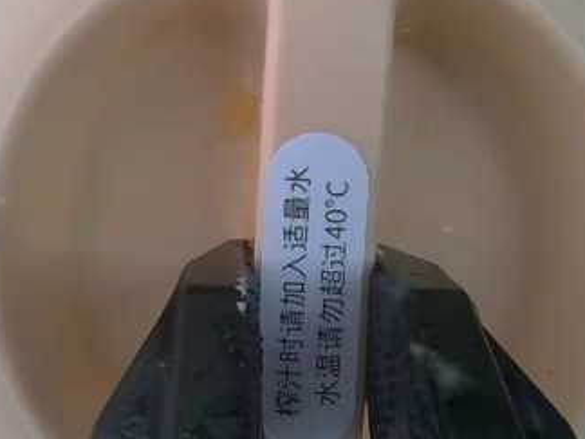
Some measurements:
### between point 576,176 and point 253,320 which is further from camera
Point 576,176

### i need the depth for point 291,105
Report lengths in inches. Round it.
4in

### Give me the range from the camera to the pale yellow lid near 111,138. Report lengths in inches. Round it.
4in

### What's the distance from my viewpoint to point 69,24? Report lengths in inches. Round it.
4in

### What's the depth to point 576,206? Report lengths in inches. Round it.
4in

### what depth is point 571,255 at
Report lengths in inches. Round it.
4in

